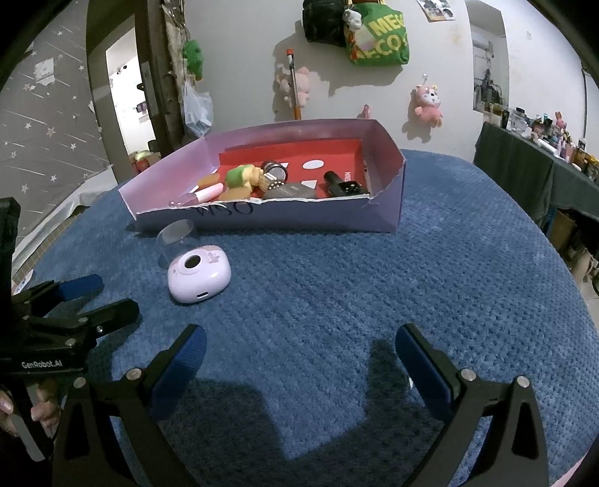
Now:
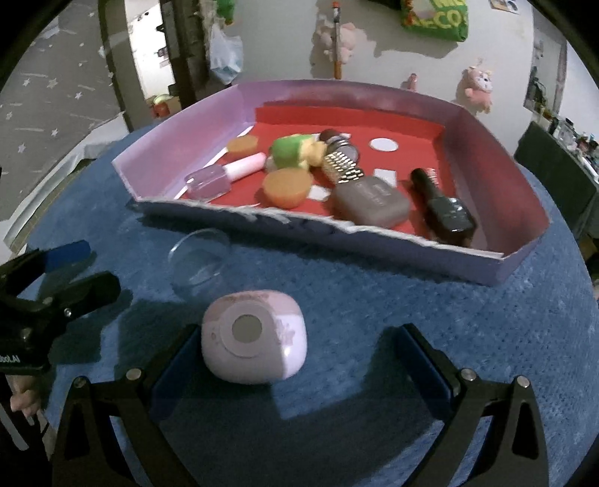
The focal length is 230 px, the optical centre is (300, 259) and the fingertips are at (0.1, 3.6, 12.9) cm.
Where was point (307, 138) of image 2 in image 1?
[249, 166]
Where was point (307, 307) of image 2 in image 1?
[239, 259]
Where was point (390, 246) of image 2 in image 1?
[290, 211]
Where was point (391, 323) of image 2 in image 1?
[295, 259]
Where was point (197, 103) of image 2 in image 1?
[174, 152]
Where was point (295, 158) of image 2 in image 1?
[240, 181]
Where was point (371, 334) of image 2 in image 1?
[280, 266]
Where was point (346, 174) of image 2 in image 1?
[272, 184]
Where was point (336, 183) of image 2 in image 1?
[265, 191]
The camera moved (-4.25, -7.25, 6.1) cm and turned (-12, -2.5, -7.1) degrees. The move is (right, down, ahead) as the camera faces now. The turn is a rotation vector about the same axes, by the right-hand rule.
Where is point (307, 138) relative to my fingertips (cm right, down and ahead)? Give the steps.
Same point in image 1: (249, 166)
Lens distortion: too large to triangulate
Depth ≈ 17.8 cm
Right of the camera ≈ 0.6 cm
Down from the camera ≈ -10.5 cm
Offset = (right, down, depth) − fingertips = (0.6, -10.5, 17.8) − (0.1, 3.6, 12.9) = (0.5, -14.1, 4.9) cm
Is that point where the fingertips would close? no
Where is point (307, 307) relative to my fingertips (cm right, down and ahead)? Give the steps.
Same point in image 1: (239, 259)
Lens distortion: small
With the camera's turn undone = (239, 259) rotated by (12, 2.5, 7.1) degrees = (252, 203)
Shift in y = 203 − 307 = -104 px
Pixels from centre = 203 − 259 = -56 px
Depth = (focal length × move down − pixels from centre × move ahead) / shift = (230 × (-7.25) − (-56) × 6.1) / (-104) = (-1667.5 − (-341.6)) / (-104) = -1325.9 / (-104) = 12.7 cm
Right of the camera = (x − centre x) × depth / focal length = (307 − 300) × 12.7 / 230 = 0.4 cm
Down from the camera = (y − centre y) × depth / focal length = (307 − 259) × 12.7 / 230 = 2.7 cm
Offset = (right, down, depth) − fingertips = (0.4, 2.7, 12.7) − (0.1, 3.6, 12.9) = (0.3, -0.9, -0.2) cm
Is that point where the fingertips would close? yes
